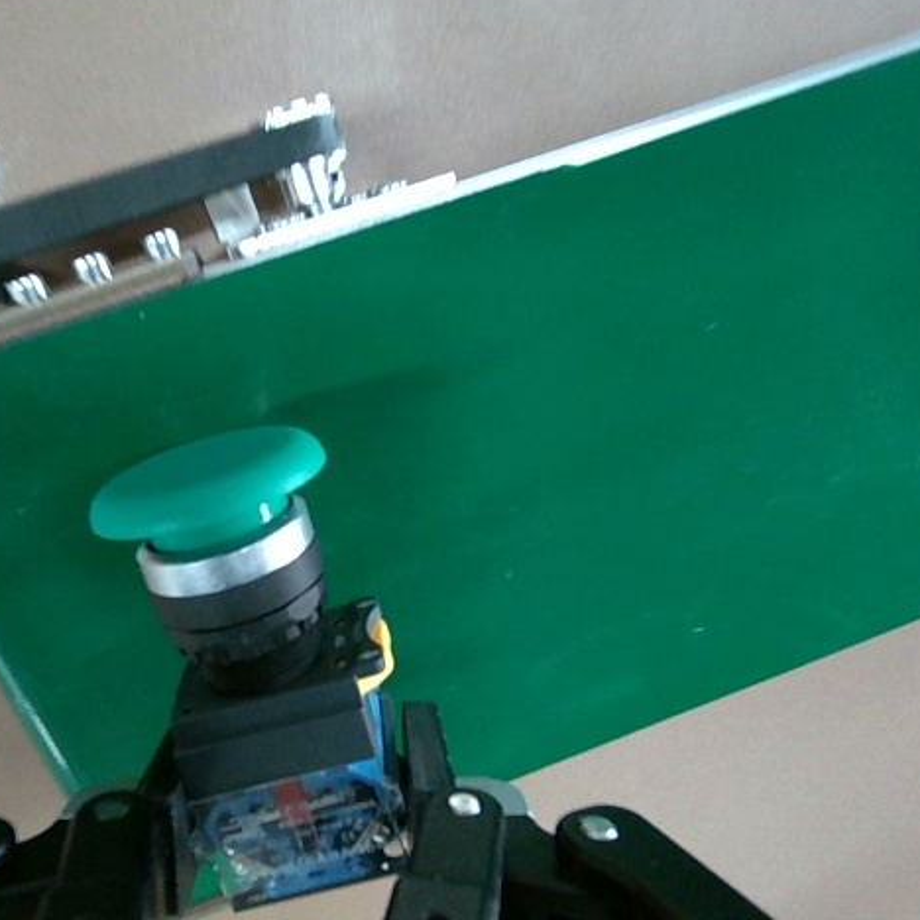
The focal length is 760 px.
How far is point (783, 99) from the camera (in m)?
0.158
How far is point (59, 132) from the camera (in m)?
0.199
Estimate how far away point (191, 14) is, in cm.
19.6
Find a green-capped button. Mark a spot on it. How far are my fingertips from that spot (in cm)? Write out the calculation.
Where the fingertips would meet: pixel (310, 744), depth ≈ 16.4 cm
Green-capped button: pixel (209, 492), depth ≈ 11.5 cm
Ahead = object depth - fingertip depth = 11.5 - 16.4 = -4.9 cm
Right of the fingertips ≈ -1.2 cm
Down from the fingertips ≈ -5.7 cm
Straight-line distance = √(ahead² + right² + down²) = √((-4.9)² + (-1.2)² + (-5.7)²) = 7.6 cm
